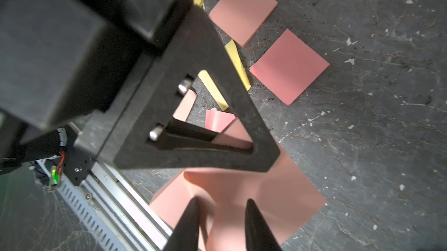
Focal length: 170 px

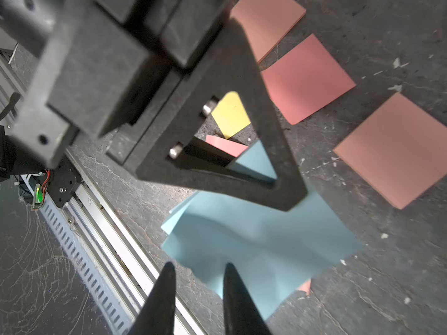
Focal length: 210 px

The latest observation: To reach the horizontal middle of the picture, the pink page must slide left.
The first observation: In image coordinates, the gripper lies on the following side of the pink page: left.
